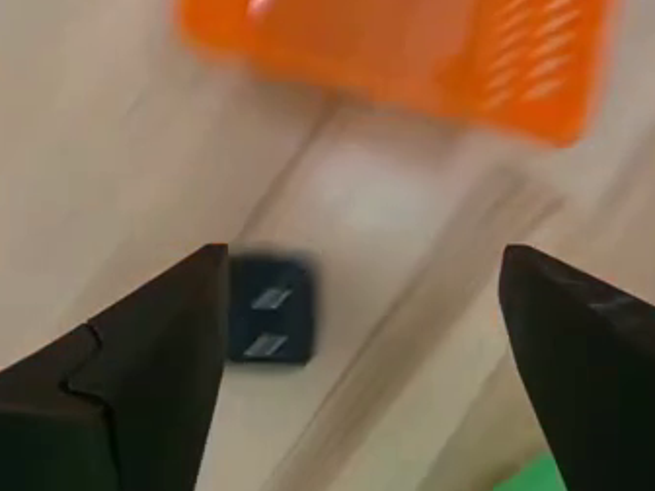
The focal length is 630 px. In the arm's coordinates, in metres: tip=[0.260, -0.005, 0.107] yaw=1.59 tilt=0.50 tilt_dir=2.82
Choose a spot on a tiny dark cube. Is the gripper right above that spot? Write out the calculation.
Tiny dark cube: at (269, 336)
Spot straight below the gripper: (290, 258)
Offset right in the picture: about -0.006 m
Offset up in the picture: about -0.024 m
Picture right, in the arm's axes = (cos(yaw), sin(yaw)) = (cos(1.59), sin(1.59)) = (-0.019, 1.000)
Picture up, in the arm's axes = (-sin(yaw), cos(yaw)) = (-1.000, -0.019)
Move = offset right * picture right + offset up * picture up = -0.006 * (-0.019, 1.000) + (-0.024) * (-1.000, -0.019) = (0.024, -0.006) m
Goal = tip + move = (0.260, -0.005) + (0.024, -0.006) = (0.284, -0.011) m
Distance to move = sqrt(0.024^2 + (-0.006)^2) = 0.025 m
Lined up (within 0.02 m)? 0.025 >= 0.02, so no
